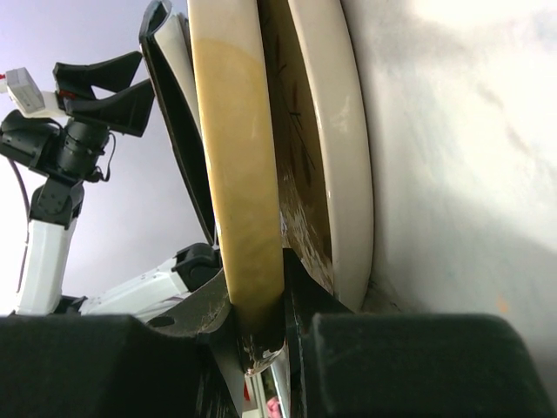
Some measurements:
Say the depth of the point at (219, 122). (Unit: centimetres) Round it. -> 8 cm.
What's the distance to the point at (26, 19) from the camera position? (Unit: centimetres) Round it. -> Its depth is about 68 cm.
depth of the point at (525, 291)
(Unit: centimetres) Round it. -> Looks like 5 cm.
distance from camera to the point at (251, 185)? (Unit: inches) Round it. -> Somewhere near 3 in.
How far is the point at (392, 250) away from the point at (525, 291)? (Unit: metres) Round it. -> My estimate is 0.04 m.
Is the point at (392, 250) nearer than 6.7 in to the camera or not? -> Yes
